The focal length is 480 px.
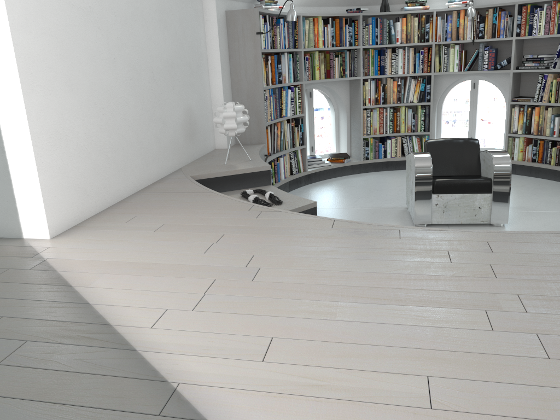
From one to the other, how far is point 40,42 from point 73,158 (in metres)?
0.64

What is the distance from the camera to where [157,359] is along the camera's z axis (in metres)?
1.48

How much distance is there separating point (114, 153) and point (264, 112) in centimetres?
222

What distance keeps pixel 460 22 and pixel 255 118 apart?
9.81 ft

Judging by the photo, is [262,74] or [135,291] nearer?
[135,291]

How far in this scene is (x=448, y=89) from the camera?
6.72 m

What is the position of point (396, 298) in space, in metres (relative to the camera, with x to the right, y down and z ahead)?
(0.42, 0.38, 1.77)

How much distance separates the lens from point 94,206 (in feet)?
9.79

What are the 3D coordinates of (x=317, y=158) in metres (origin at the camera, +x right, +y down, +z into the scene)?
(0.49, -0.48, 6.37)

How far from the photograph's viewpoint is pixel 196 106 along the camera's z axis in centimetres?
453

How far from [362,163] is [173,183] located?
138 inches

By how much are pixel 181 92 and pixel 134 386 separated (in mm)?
3218

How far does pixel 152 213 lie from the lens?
295 cm

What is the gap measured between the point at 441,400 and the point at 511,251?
3.59 feet

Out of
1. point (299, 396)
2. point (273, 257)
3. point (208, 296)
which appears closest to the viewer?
point (299, 396)

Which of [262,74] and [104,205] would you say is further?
[262,74]

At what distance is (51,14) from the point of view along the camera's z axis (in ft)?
8.48

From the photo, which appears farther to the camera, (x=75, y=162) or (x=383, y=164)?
(x=383, y=164)

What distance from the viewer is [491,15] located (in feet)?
19.2

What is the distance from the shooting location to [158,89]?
12.4 feet

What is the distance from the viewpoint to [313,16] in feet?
19.0

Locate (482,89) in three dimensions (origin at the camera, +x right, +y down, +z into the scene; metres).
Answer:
(12.05, -6.31, 28.83)

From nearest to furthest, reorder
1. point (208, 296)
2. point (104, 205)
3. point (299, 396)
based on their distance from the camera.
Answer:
point (299, 396), point (208, 296), point (104, 205)
